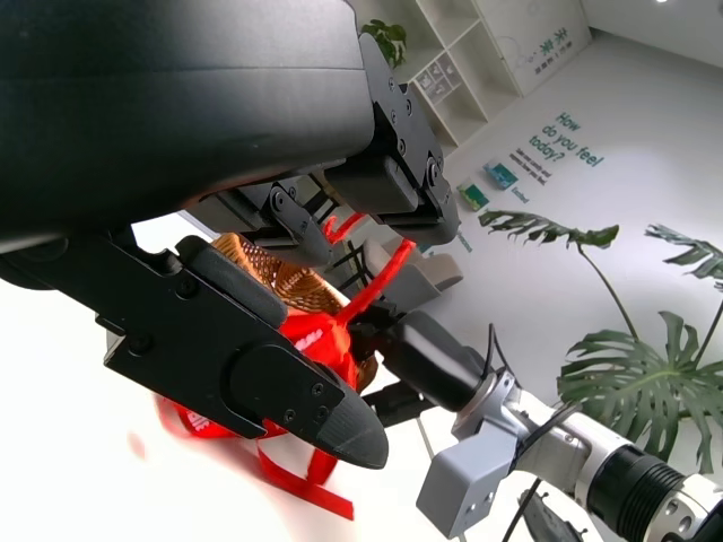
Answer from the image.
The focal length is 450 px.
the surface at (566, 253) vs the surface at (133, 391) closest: The surface at (133, 391).
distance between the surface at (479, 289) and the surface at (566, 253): 0.65 metres.
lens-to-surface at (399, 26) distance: 3.71 metres.
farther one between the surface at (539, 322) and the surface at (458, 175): The surface at (458, 175).
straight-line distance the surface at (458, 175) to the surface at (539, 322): 1.65 metres.
